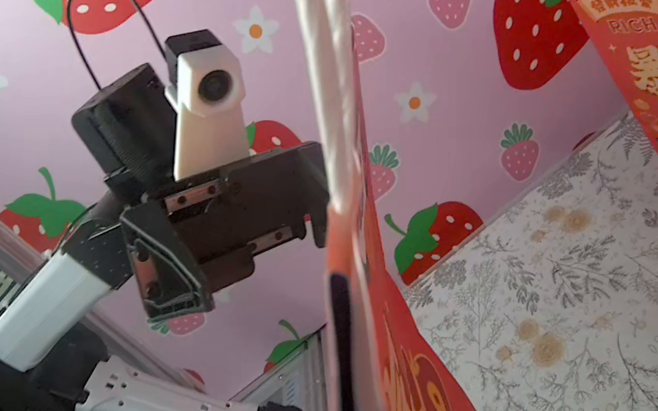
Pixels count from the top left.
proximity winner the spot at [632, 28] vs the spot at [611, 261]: The spot at [632, 28]
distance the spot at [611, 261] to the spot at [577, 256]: 4.7 centimetres
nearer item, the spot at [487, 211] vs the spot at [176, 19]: The spot at [176, 19]
